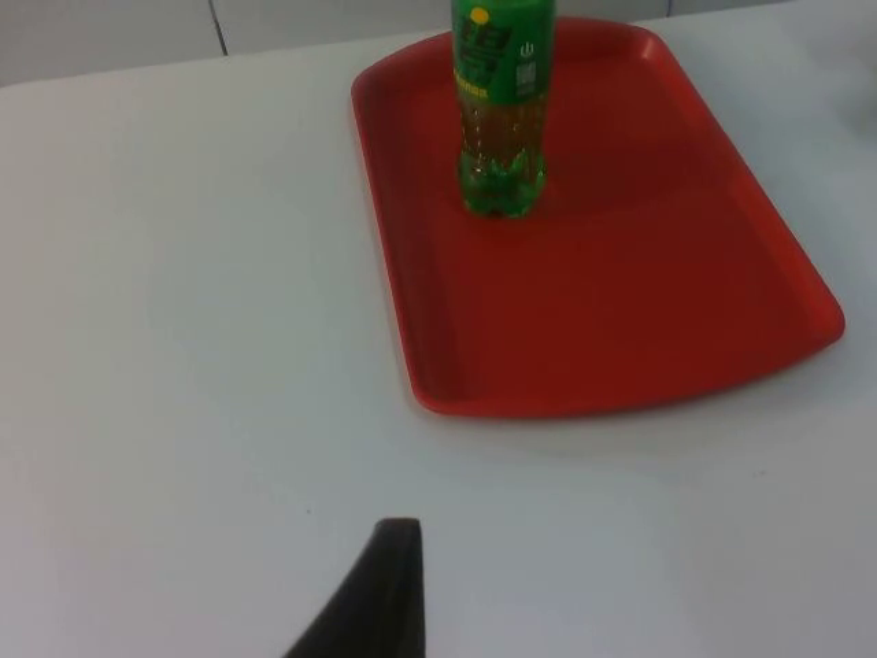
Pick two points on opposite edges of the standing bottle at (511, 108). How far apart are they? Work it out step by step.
Physical size ≈ 5.2 cm
Opposite edges: (461, 108), (546, 108)
Size in the image = 546 − 461 = 85 px
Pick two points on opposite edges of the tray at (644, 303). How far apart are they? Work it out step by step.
Physical size ≈ 25.8 cm
Opposite edges: (384, 255), (753, 176)
Size in the image = √((753 − 384)² + (255 − 176)²) = 377 px
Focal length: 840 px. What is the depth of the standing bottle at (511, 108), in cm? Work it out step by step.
Distance from the camera = focal length × physical size ÷ size in the image = 840 × 5.2 ÷ 85 = 51.4 cm
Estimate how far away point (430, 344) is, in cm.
50.2
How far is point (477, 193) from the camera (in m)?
0.566
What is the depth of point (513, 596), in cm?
40.7
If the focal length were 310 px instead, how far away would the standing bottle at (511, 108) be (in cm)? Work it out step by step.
Distance from the camera = focal length × physical size ÷ size in the image = 310 × 5.2 ÷ 85 = 19.0 cm
